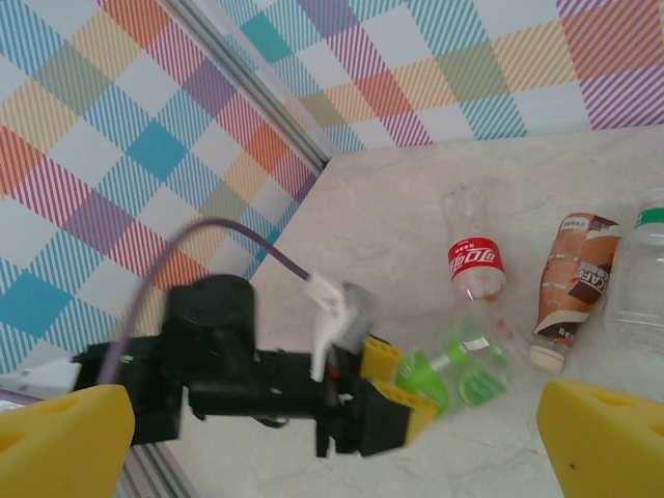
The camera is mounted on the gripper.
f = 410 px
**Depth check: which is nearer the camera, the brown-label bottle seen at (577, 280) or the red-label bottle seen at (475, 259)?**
brown-label bottle

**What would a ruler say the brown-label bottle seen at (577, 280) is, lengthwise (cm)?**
16.4

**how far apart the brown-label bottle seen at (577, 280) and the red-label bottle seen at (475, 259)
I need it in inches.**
4.2

